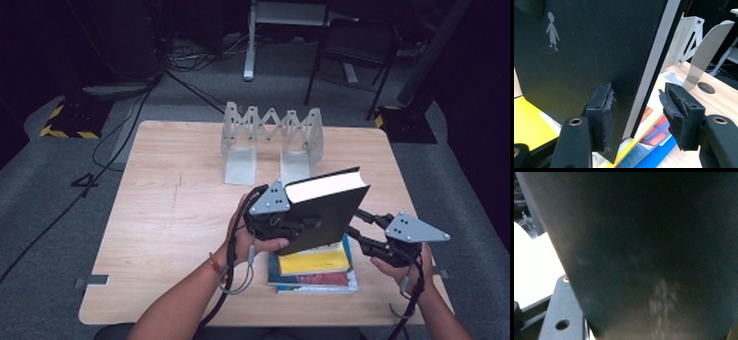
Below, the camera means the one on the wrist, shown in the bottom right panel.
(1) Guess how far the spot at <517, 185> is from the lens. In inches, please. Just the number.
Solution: 59.0
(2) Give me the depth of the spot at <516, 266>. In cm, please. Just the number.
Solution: 30.1
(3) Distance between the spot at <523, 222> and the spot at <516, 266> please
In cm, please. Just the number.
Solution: 188.2
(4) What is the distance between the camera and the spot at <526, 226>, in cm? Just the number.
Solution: 186.9
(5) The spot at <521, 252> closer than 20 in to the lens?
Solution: yep
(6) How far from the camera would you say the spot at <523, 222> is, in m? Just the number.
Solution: 1.842
